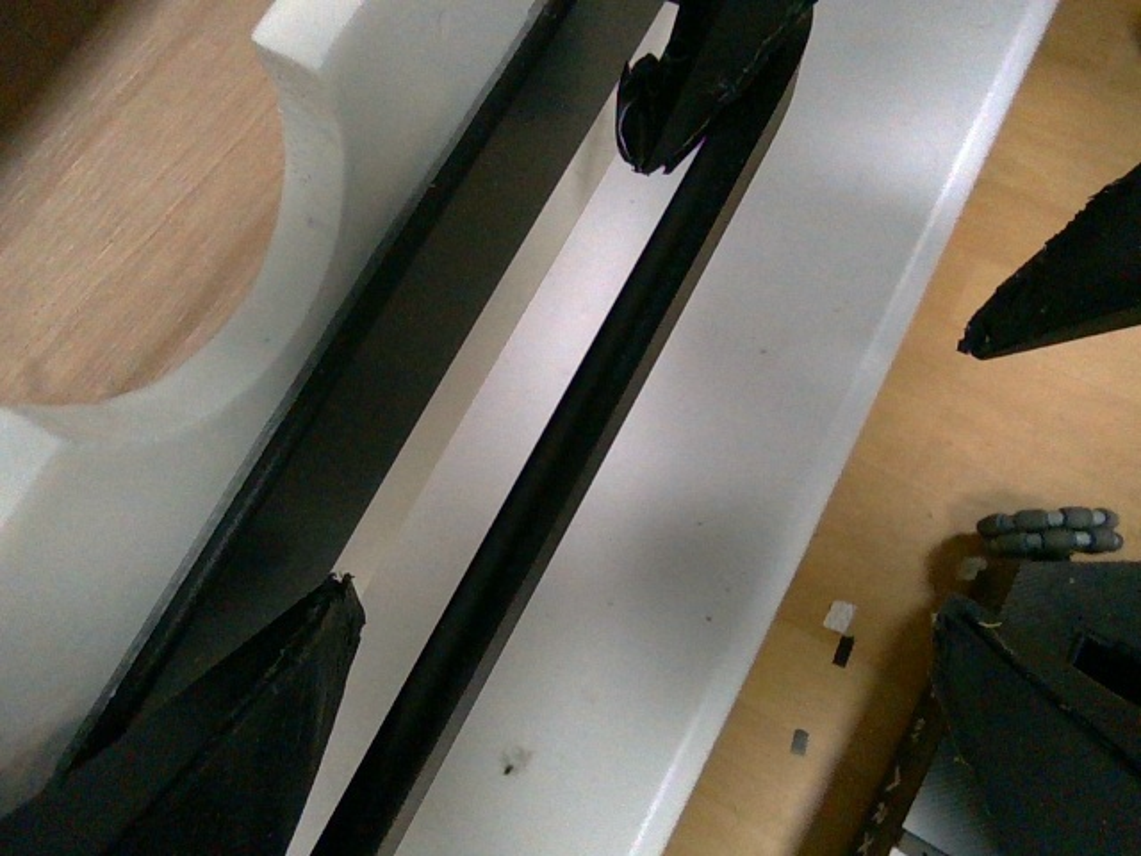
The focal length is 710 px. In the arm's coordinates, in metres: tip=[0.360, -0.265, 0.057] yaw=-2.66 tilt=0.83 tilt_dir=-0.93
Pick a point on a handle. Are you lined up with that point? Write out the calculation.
Handle: pixel (571, 462)
Spot straight below the gripper: (659, 628)
Offset right in the image ≈ -0.008 m
Offset up in the image ≈ 0.017 m
Image right, in the arm's axes = (cos(yaw), sin(yaw)) = (cos(-2.66), sin(-2.66)) = (-0.886, -0.463)
Image up, in the arm's axes = (-sin(yaw), cos(yaw)) = (0.463, -0.886)
Move = offset right · image right + offset up · image up = -0.008 · (-0.886, -0.463) + 0.017 · (0.463, -0.886) = (0.015, -0.011) m
Target = tip + move = (0.360, -0.265) + (0.015, -0.011) = (0.375, -0.276) m
Length of the move = √(0.015² + (-0.011)²) = 0.019 m
Lined up (within 0.02 m)? 0.019 < 0.02, so yes
